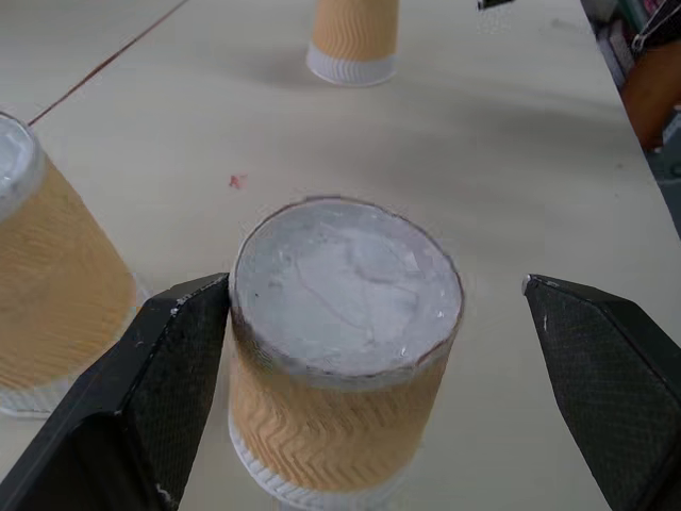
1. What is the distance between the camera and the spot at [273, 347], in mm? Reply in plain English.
From the lens, the spot at [273, 347] is about 82 millimeters away.
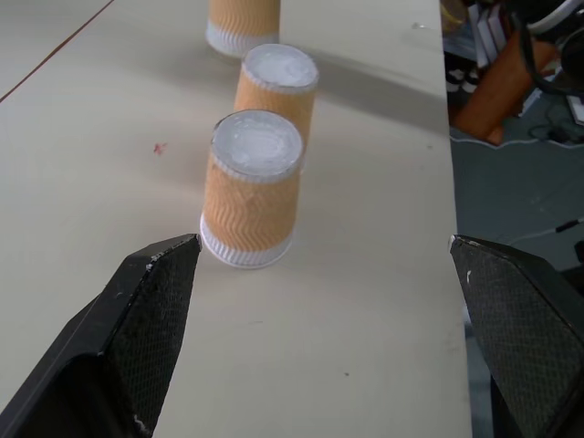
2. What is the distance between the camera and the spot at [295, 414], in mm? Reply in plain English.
From the lens, the spot at [295, 414] is about 210 millimeters away.
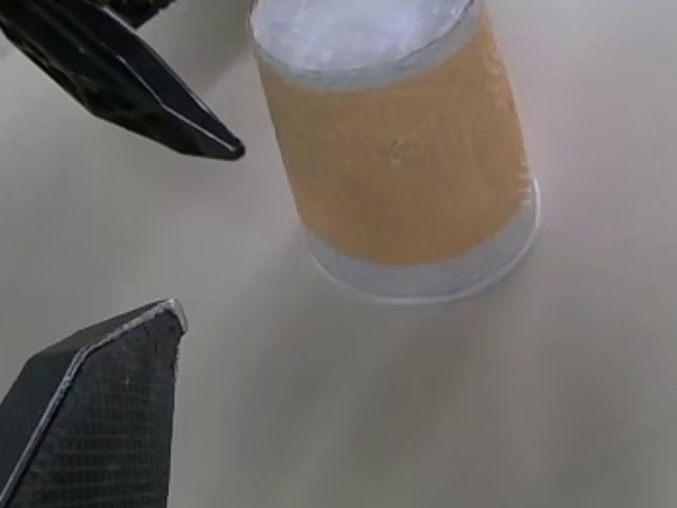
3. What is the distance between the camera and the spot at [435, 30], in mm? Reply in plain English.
From the lens, the spot at [435, 30] is about 160 millimeters away.
